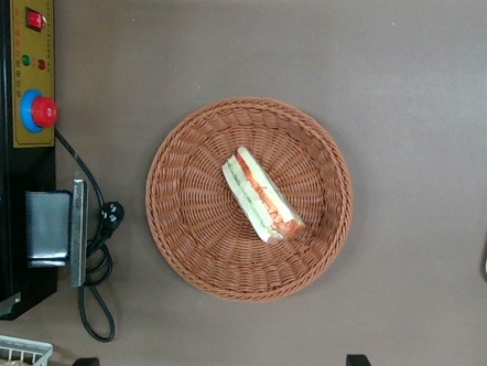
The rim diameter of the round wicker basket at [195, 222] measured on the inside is 27.3 cm.
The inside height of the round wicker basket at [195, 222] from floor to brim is 4.2 cm.
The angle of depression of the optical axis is 82 deg.
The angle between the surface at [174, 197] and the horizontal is 46 deg.
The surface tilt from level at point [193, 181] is 3 deg.
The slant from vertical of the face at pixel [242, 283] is 41 deg.
